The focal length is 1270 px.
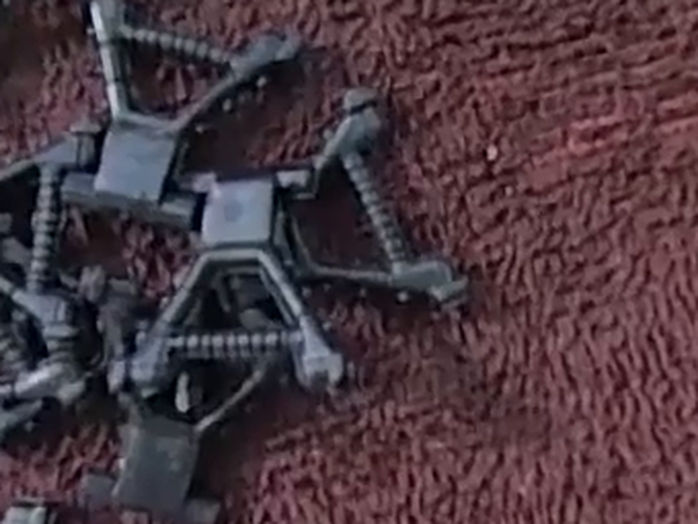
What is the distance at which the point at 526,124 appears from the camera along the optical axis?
0.379 ft

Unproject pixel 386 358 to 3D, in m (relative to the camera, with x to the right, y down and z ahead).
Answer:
(0.003, 0.009, 0.114)

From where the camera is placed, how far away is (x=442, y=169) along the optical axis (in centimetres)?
11.5

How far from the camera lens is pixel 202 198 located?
11.1cm

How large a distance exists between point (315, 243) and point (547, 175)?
0.072 ft

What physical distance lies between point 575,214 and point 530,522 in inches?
1.11

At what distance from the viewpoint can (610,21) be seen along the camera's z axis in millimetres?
115

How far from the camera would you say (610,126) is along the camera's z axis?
0.378 feet

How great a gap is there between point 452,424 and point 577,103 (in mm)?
31

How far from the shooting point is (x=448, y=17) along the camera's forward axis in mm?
116

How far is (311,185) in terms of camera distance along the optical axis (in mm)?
111

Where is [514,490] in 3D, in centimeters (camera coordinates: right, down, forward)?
(1.5, 2.1, 11.3)

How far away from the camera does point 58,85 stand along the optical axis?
0.118 m

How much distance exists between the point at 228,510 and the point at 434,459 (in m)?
0.019

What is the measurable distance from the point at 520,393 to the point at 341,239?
21mm

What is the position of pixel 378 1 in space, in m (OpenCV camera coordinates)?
(0.003, -0.024, 0.117)

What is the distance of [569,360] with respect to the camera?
0.114 metres

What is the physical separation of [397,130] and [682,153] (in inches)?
1.02
